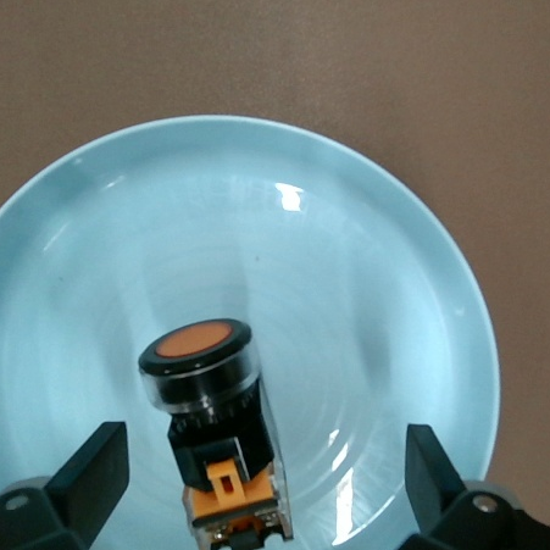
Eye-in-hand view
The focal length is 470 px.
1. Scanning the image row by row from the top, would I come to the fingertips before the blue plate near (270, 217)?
No.
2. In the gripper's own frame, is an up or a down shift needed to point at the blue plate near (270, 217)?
It's up in the gripper's frame.
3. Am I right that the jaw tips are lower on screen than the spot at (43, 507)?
No.
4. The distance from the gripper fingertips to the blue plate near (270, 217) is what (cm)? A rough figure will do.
8 cm from the fingertips.
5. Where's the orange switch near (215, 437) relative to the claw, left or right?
Easy: left.
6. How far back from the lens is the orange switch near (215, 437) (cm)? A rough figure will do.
14 cm, roughly.
